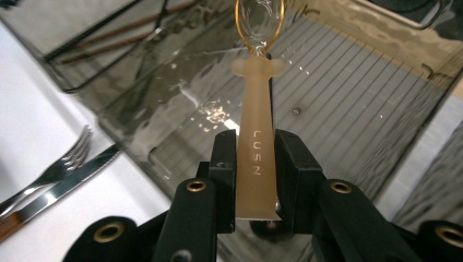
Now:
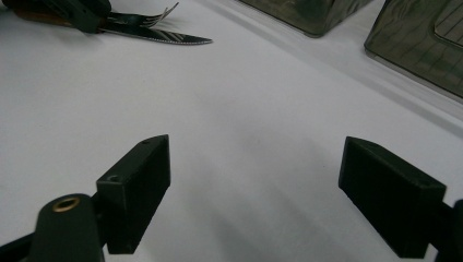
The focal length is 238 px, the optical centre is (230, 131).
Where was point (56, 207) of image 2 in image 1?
on the gripper
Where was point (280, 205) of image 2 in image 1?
out of view
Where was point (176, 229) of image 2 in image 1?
out of view
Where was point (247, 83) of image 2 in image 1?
out of view
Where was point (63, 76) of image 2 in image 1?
out of view
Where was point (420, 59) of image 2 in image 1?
out of view
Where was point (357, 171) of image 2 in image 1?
on the gripper
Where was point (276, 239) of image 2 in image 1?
out of view
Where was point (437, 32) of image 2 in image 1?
out of view
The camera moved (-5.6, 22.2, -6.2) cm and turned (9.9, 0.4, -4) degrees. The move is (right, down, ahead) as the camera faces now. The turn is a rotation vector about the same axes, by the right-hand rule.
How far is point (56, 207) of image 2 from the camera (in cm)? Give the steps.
Match in image 1: it moves with the camera, so can't triangulate
Depth by eye ≈ 5.8 cm
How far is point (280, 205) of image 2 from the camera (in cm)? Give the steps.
Match in image 1: out of view, so can't triangulate
Depth by eye ≈ 12.6 cm
